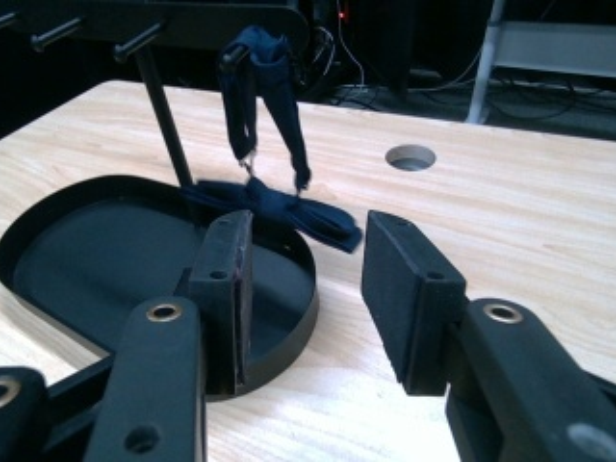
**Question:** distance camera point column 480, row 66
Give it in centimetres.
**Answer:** about 149 centimetres

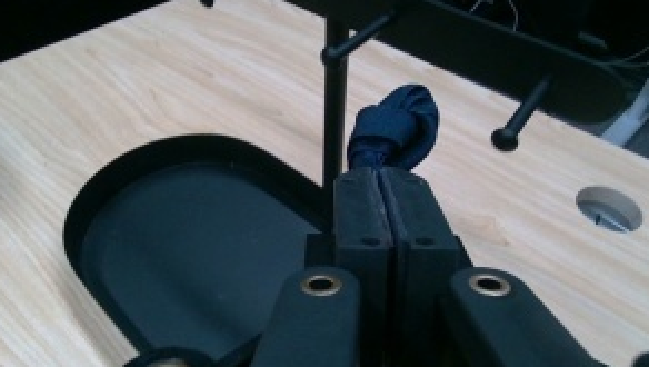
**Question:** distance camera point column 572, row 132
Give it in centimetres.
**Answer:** about 44 centimetres

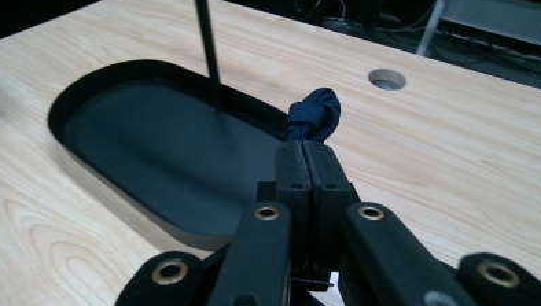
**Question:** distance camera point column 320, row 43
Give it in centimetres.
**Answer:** about 46 centimetres

